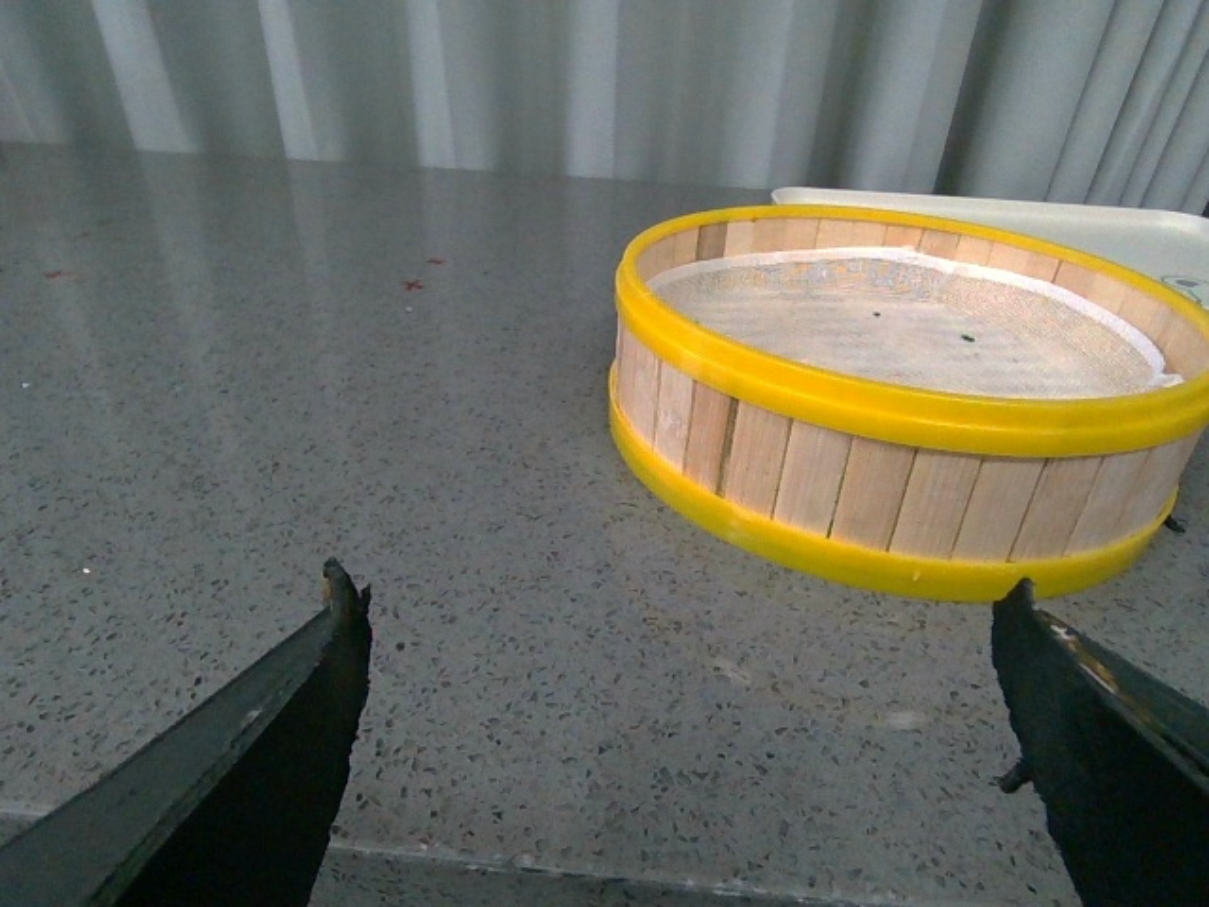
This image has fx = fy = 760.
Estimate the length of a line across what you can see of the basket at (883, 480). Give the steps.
Real size ~ 18.0 cm
Edges: (617, 355), (1190, 451)
Apparent size = sqrt((1190 - 617)**2 + (451 - 355)**2) = 581 px
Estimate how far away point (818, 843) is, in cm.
15.9
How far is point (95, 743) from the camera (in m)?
0.172
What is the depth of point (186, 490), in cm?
26.0
